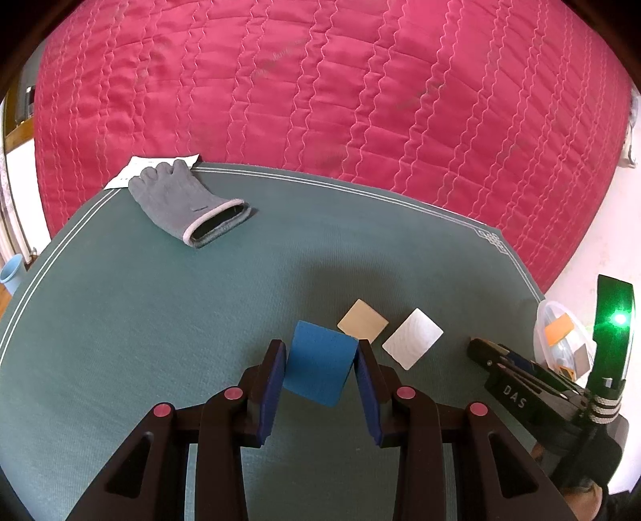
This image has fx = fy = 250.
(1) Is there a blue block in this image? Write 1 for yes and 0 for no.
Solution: 1
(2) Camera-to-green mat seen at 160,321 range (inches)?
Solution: Close to 6.1 inches.
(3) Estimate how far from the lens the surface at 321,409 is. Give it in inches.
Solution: The camera is 5.6 inches from the surface at 321,409.
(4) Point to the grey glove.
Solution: 188,200
